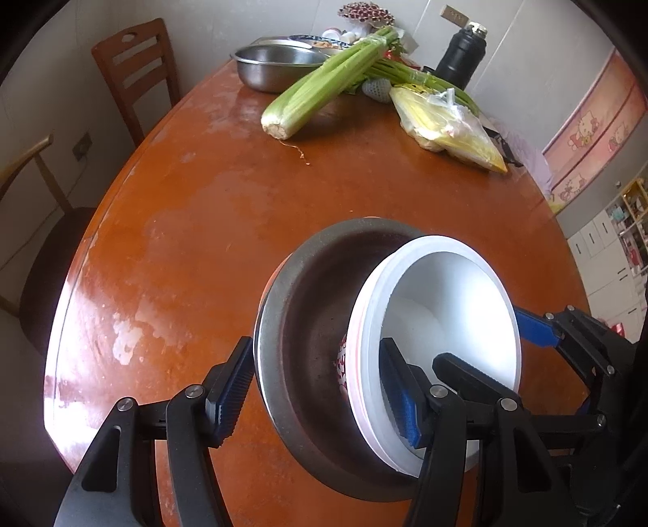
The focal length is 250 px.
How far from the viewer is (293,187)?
0.227 meters

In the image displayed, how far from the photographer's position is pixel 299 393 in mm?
97

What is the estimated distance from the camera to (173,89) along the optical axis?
0.710 meters

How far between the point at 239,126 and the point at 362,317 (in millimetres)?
294

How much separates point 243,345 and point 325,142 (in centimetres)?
26.0

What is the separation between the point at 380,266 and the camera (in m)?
0.092

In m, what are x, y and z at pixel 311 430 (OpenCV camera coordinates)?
(-0.003, 0.062, 0.089)

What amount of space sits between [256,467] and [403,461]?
104 millimetres

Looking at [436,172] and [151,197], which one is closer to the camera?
[151,197]

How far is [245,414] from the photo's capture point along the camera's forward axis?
0.447ft

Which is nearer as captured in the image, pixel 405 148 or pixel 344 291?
pixel 344 291

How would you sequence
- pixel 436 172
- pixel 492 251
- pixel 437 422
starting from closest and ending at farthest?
pixel 437 422, pixel 492 251, pixel 436 172

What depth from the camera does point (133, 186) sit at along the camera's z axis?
0.626 feet

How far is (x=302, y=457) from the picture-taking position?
0.082 metres

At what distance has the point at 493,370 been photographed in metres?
0.108

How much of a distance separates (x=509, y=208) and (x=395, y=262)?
393 millimetres

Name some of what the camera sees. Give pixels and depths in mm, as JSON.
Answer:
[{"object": "white bowl", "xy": [446, 308], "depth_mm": 135}, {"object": "steel bowl", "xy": [308, 324], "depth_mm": 113}, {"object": "round wooden table", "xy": [203, 223], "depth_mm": 189}]

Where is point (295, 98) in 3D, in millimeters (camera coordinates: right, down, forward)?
(-27, -201, 228)
